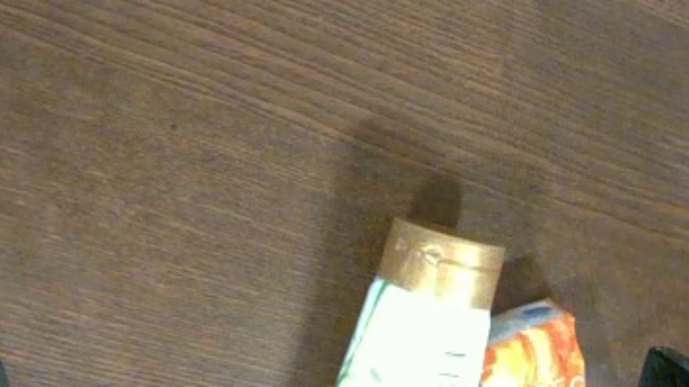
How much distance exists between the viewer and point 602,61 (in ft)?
0.984

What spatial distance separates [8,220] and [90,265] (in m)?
0.037

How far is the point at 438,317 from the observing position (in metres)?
0.248

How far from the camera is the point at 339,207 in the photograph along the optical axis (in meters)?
0.281

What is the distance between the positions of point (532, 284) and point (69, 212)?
210 mm

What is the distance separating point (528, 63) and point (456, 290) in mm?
115

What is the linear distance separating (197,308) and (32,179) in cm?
8.7

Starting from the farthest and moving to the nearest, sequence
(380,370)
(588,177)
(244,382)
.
(588,177), (244,382), (380,370)

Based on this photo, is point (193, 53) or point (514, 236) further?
point (514, 236)

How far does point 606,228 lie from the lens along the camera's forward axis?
1.007ft

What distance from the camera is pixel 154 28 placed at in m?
0.260

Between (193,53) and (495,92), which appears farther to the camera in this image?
(495,92)

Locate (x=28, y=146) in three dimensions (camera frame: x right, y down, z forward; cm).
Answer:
(-12.9, -1.9, 25.4)

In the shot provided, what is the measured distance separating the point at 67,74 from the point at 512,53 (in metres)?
0.196

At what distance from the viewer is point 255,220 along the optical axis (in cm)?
27.4

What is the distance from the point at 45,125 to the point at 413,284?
0.162 m

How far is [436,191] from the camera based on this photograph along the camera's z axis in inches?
11.38

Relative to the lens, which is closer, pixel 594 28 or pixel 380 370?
pixel 380 370

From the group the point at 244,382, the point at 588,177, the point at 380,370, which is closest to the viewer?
the point at 380,370

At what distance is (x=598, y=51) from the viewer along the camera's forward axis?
299 millimetres

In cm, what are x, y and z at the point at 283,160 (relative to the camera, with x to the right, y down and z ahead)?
(-2.7, -1.5, 27.4)

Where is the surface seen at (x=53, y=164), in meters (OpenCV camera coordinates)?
(-0.120, -0.012, 0.256)

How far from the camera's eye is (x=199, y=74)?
0.265 meters
